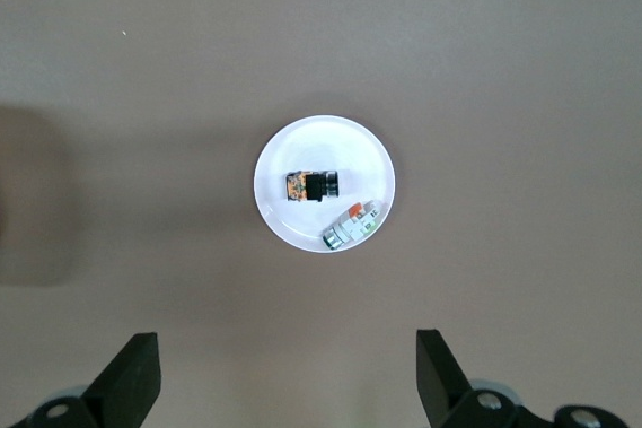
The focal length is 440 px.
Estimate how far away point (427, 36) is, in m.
0.547
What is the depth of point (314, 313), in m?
0.633
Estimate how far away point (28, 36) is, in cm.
55.0
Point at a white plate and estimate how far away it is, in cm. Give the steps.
Location: (317, 143)
Edges: (262, 216), (383, 146)
Apparent size = sqrt((383 - 262)^2 + (216 - 146)^2) = 140 px
True size ≈ 18.5 cm
Depth = focal length * true size / apparent size = 440 * 18.5 / 140 = 58.1 cm
